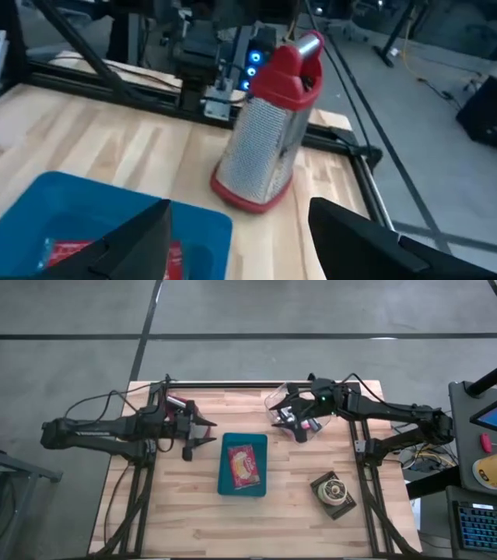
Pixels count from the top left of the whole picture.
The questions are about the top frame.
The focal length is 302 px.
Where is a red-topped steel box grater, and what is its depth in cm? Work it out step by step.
Pixel: (269, 138)
Endpoints: (239, 208), (311, 32)
Size in pixels = sqrt((311 - 239)**2 + (208 - 32)**2) = 190 px
Actual size ~ 26.9 cm
Depth = focal length * actual size / size in pixels = 302 * 26.9 / 190 = 42.8 cm
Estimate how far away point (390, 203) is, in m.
1.837
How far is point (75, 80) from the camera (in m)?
0.643
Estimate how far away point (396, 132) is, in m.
2.515
